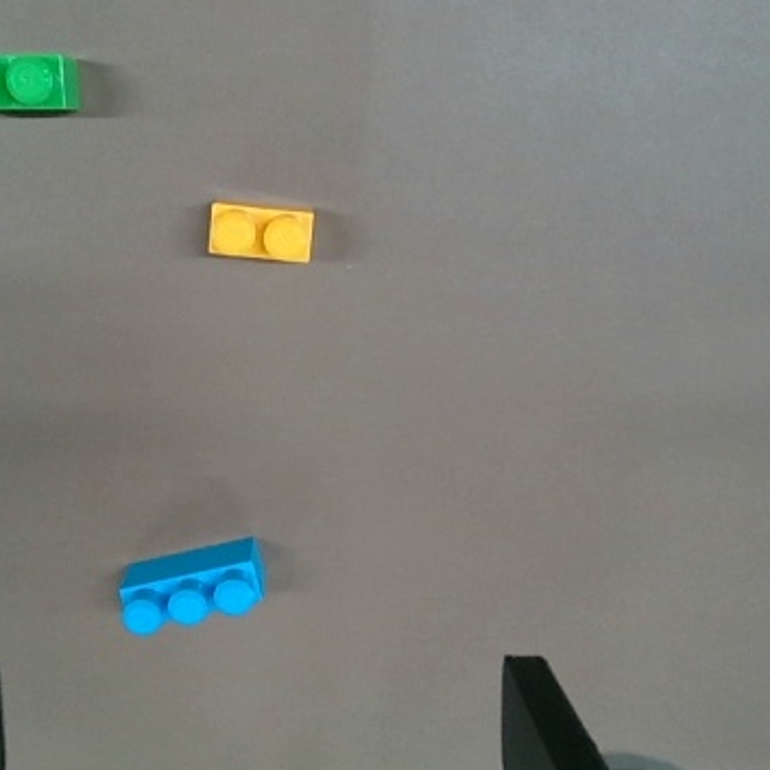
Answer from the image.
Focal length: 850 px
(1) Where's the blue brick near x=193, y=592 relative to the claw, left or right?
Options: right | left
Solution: left
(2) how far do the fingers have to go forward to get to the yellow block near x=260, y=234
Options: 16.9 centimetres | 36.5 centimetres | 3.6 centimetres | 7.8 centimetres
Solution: 36.5 centimetres
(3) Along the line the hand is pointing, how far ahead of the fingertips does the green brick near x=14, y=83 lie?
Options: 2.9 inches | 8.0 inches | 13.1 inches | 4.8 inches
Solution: 13.1 inches
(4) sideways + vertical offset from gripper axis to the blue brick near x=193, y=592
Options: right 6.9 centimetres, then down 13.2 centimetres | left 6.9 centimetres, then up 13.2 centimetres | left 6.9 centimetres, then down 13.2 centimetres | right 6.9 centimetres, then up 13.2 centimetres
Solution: left 6.9 centimetres, then down 13.2 centimetres
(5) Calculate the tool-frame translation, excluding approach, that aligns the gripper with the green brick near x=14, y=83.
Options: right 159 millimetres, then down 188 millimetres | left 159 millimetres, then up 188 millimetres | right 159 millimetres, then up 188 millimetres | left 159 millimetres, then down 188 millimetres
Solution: left 159 millimetres, then up 188 millimetres
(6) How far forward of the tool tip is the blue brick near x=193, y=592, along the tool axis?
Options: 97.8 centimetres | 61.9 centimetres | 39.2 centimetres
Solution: 39.2 centimetres
